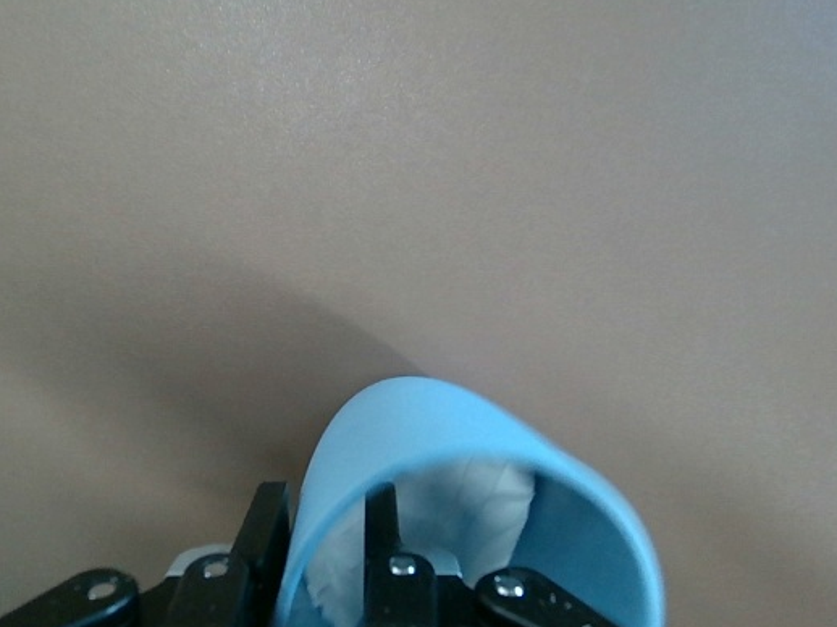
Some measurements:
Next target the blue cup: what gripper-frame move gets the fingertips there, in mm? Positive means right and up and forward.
(77, -18, 24)
